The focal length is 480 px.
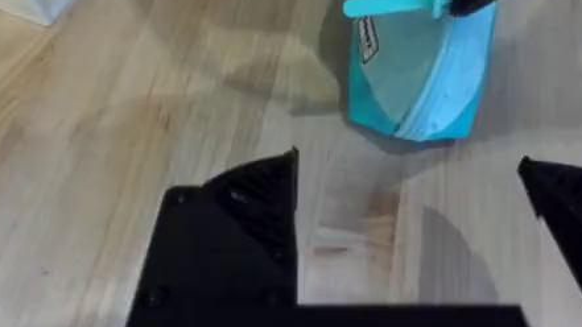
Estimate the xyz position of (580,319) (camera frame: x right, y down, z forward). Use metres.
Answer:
(0.169, 0.091, 0.282)

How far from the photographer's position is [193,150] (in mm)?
285

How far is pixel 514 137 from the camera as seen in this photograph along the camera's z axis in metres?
0.320

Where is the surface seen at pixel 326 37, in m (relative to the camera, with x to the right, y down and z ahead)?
(0.025, -0.087, 0.327)

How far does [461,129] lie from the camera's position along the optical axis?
289 millimetres

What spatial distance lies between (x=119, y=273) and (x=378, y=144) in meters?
0.167

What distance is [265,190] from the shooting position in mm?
148

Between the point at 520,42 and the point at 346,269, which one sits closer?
the point at 346,269

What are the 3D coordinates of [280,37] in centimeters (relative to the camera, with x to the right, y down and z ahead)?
(-0.7, -8.5, 32.2)

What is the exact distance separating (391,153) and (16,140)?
0.220 m

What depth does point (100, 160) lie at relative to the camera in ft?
0.906

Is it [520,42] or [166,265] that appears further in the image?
[520,42]

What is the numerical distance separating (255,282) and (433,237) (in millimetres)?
201

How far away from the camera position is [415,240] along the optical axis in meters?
0.285

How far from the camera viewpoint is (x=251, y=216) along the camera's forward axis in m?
0.135

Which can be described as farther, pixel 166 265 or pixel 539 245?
pixel 539 245

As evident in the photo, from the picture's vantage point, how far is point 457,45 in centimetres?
23.6

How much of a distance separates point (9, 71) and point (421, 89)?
0.786 feet

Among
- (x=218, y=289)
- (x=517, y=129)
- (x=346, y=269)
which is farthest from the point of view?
(x=517, y=129)

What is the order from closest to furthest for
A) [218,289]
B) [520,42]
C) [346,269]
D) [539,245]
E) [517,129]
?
[218,289] < [346,269] < [539,245] < [517,129] < [520,42]

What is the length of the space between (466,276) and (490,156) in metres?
0.082

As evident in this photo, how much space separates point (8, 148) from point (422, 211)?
241 millimetres

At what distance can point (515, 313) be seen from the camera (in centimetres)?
9.3
